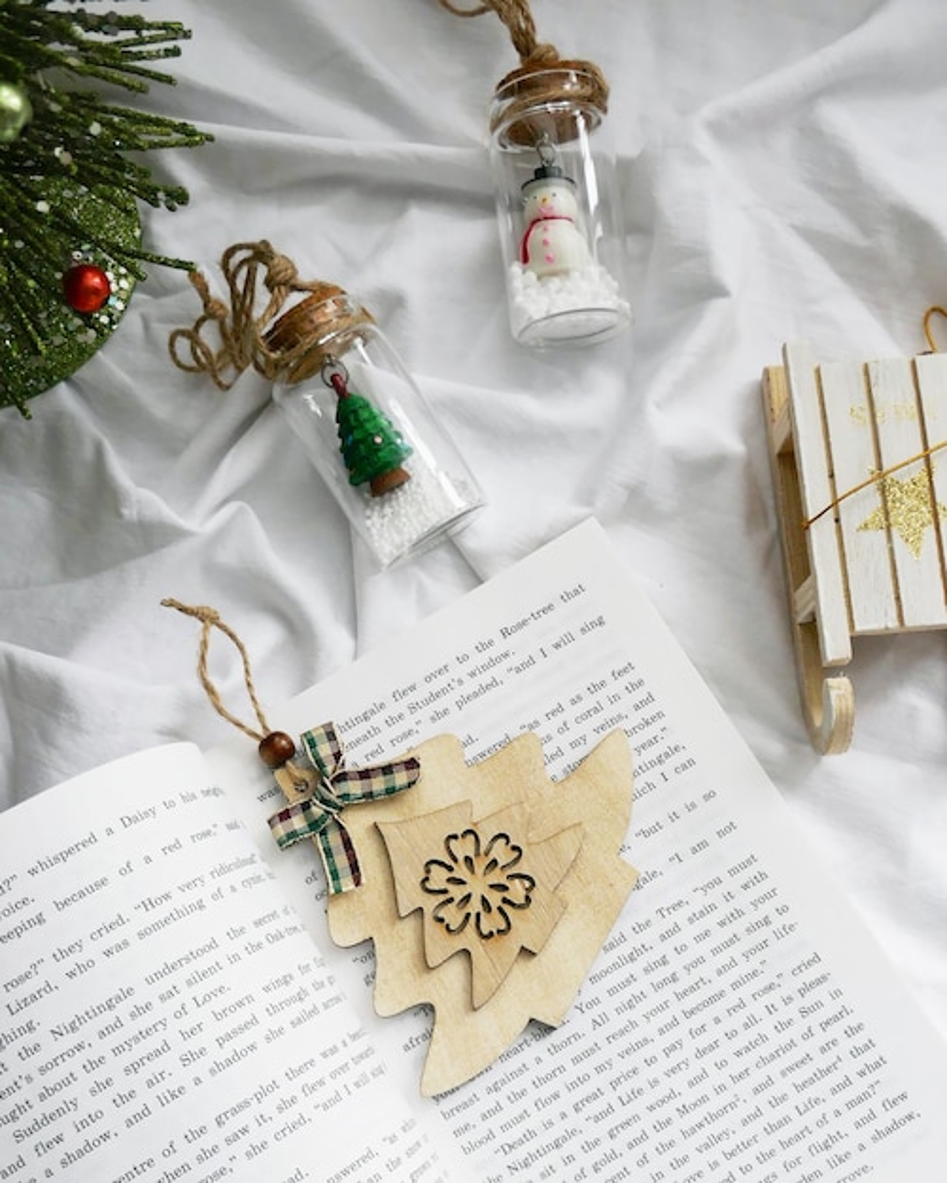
Along the viewing direction, how far away is the glass jar ornament at (335,399)?

18.0 inches

Estimate the real-world distance between the snowman figurine at (550,223) and the glass jar ornament at (335,399).

2.5 inches

If I'm looking through this camera, how far away is the jute cord at (244,316)?

17.9 inches

At what distance from the camera does the snowman figurine appear?

17.7 inches

I'm wondering how far the wooden christmas tree ornament at (454,872) is from the jute cord at (244,316).

5.3 inches

From this vantage point, how far off is the glass bottle ornament at (558,205)?

17.8 inches

